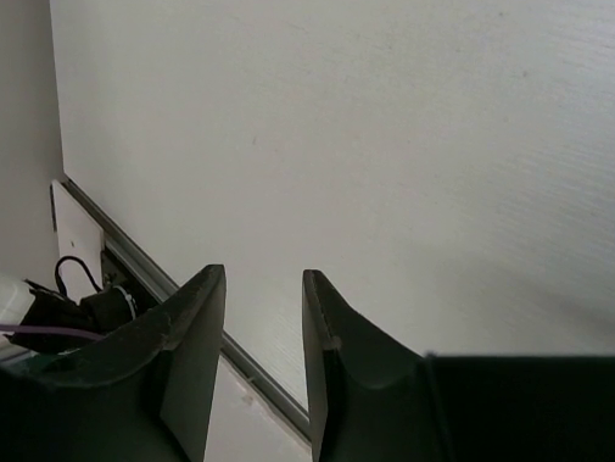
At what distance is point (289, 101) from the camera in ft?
1.084

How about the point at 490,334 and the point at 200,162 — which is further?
the point at 200,162

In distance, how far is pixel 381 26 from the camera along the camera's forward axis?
26.4cm

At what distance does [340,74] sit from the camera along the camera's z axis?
0.961 ft

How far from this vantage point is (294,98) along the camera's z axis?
1.071 ft

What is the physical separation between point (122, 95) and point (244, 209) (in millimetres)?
235

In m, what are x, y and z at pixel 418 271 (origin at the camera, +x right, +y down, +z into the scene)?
(0.065, 0.024, 0.286)

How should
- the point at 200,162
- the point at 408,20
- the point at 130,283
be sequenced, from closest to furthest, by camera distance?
the point at 408,20
the point at 200,162
the point at 130,283

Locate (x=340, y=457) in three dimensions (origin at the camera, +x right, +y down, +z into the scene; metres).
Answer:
(0.004, 0.031, 0.066)

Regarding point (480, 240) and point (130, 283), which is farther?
point (130, 283)

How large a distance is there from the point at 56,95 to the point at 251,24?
0.510m

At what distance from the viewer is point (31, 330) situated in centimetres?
50.4

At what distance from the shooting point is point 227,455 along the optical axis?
1.745 feet

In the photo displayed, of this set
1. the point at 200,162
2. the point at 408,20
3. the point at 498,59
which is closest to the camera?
the point at 498,59

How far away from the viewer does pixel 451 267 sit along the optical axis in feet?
0.883

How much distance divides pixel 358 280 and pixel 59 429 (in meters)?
0.284

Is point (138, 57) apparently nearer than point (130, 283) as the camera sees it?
Yes

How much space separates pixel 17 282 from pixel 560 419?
58.8cm

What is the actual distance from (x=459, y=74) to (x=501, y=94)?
0.024m

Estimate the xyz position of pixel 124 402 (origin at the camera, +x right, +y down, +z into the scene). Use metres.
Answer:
(-0.022, 0.021, 0.056)

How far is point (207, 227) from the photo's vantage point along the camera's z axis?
0.451 m

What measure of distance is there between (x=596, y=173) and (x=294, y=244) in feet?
0.684

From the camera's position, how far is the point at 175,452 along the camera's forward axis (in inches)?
3.30
